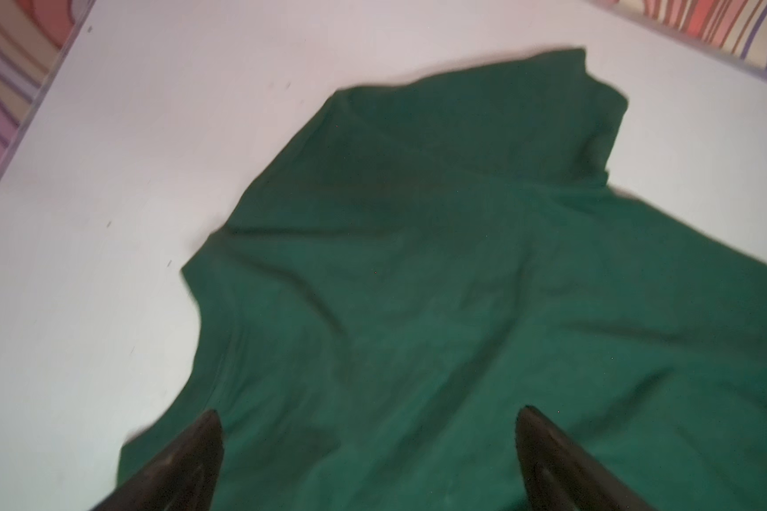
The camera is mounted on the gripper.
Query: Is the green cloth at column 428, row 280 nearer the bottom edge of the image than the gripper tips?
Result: No
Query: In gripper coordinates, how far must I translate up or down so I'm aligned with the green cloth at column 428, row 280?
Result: 3.0cm down
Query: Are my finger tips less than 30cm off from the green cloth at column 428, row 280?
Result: Yes
